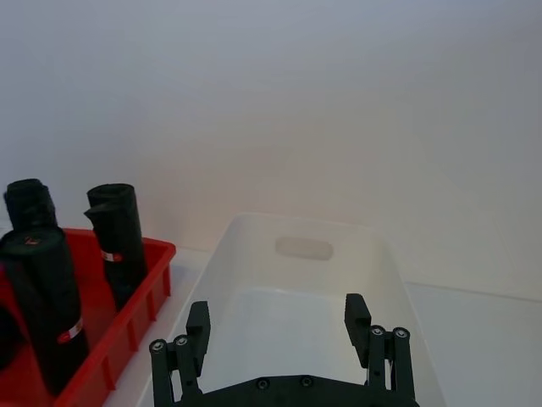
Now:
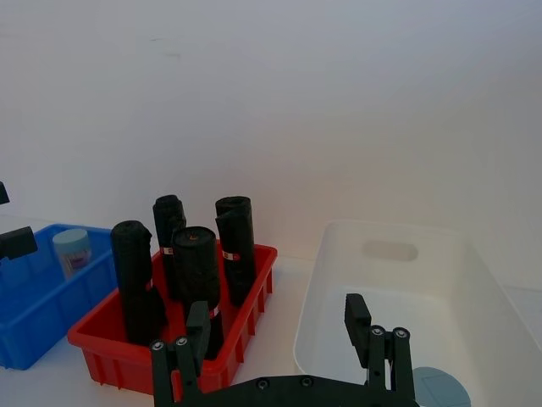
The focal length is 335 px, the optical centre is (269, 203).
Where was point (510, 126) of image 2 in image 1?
[433, 116]
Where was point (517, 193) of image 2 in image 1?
[436, 189]
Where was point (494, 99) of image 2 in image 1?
[418, 85]
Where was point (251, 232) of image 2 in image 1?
[136, 227]
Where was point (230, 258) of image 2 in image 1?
[110, 258]
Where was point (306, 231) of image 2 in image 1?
[218, 222]
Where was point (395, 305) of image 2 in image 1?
[306, 308]
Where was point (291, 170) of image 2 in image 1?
[199, 153]
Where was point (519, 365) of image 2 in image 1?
[419, 392]
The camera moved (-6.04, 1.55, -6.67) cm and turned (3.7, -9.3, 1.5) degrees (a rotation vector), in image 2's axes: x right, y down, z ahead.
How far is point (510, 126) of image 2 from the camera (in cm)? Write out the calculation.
In image 1: (433, 116)
Lens distortion: small
Corrected for the turn = (433, 116) rotated by (-3.7, 9.3, -1.5) degrees = (501, 126)
Parallax in x = 501 - 510 = -9 px, too small to triangulate
Depth ~ 44.5 cm
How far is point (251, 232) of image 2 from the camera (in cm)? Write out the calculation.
In image 1: (136, 227)
Lens distortion: small
Corrected for the turn = (136, 227) rotated by (-3.7, 9.3, -1.5) degrees = (196, 250)
Parallax in x = 196 - 251 = -55 px
Pixels from centre = 196 - 269 = -73 px
Depth = (focal length * move right - pixels from centre * move ahead) / parallax = (335 * (-6.04) - (-73) * (-6.67)) / (-55) = (-2023.4 - 486.91) / (-55) = -2510.31 / (-55) = 45.6 cm
